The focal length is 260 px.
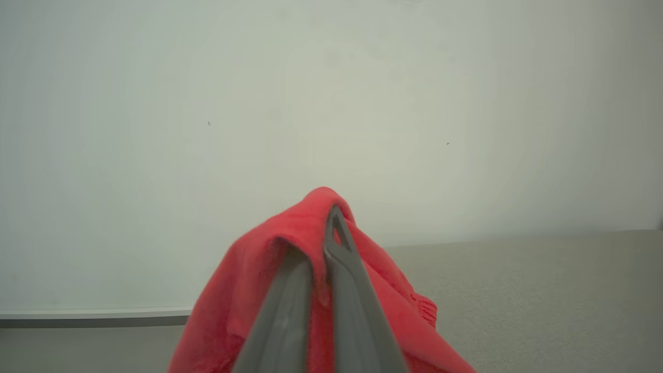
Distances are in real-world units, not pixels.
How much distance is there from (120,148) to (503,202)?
96.5 cm

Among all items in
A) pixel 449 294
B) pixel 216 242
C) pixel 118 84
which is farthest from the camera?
pixel 216 242

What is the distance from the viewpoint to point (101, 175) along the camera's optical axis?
583 millimetres

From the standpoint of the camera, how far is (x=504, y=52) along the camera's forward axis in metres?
0.522

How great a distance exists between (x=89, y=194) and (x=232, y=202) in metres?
0.353

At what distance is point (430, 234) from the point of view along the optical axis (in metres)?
0.700

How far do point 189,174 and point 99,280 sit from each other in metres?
0.453

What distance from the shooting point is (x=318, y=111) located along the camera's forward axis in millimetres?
556

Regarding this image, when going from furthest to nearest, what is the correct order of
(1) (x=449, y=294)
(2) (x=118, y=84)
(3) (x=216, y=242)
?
1. (3) (x=216, y=242)
2. (2) (x=118, y=84)
3. (1) (x=449, y=294)

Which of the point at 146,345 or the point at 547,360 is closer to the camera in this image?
the point at 547,360

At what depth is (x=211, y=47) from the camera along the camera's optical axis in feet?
1.622

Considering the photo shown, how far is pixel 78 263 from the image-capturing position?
672 mm

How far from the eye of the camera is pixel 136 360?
0.647 m

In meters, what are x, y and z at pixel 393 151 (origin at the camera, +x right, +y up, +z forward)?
(0.148, 0.131, 0.601)

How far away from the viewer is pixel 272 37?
494mm

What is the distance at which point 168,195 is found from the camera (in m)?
0.613

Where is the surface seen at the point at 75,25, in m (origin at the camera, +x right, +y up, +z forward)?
(-0.509, 0.361, 0.457)

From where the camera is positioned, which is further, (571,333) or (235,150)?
(235,150)

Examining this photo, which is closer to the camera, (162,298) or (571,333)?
(571,333)

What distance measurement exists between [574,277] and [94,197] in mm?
1058

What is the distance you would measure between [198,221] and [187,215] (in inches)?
1.21

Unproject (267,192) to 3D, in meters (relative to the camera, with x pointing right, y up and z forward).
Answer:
(-0.159, 0.034, 0.625)

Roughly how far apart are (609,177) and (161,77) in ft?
3.808
